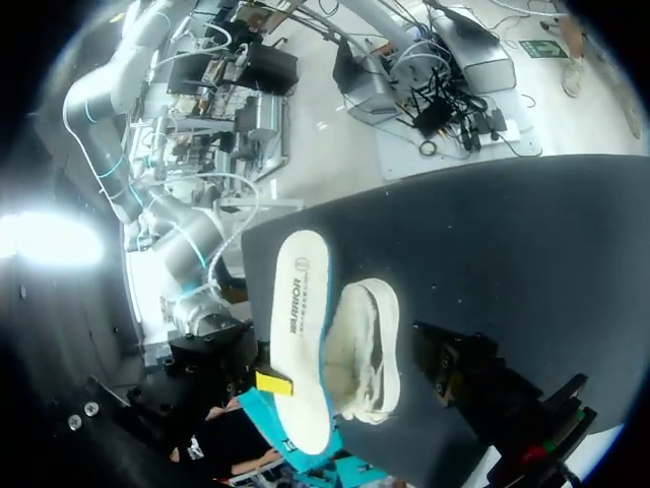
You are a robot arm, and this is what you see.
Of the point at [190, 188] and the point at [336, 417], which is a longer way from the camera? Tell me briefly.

the point at [190, 188]

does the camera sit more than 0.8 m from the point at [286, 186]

Yes.

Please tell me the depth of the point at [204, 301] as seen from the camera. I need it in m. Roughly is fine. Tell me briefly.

Maybe 0.31 m.

